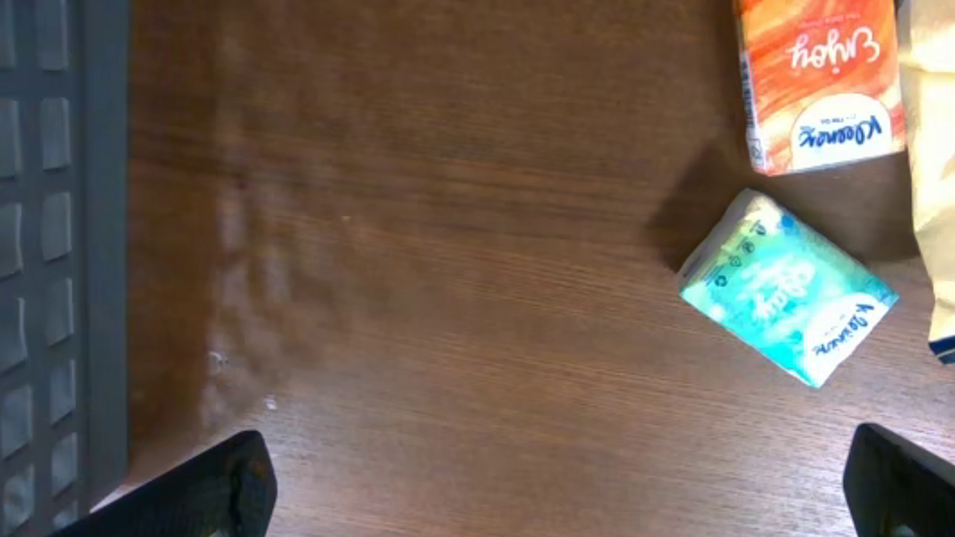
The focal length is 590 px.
gap fingertips the teal packet @ (772, 282) (millimetres)	165
Vertical TCP aim correction toward the orange-edged snack packet @ (817, 2) (wrist cam)	up
gripper approach distance the orange-edged snack packet @ (817, 2) (millimetres)	157
